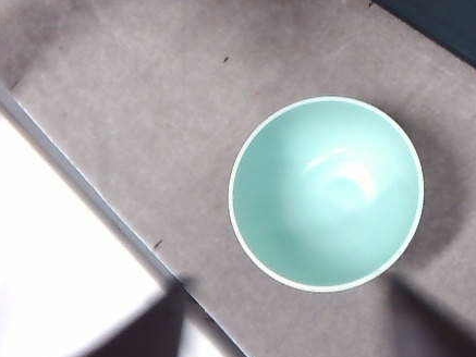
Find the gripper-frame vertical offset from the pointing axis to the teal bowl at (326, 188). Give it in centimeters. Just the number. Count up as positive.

-6.4

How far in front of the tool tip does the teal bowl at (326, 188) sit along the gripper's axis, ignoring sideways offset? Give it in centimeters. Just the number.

21.4

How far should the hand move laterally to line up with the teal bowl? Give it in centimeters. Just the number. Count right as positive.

2.8

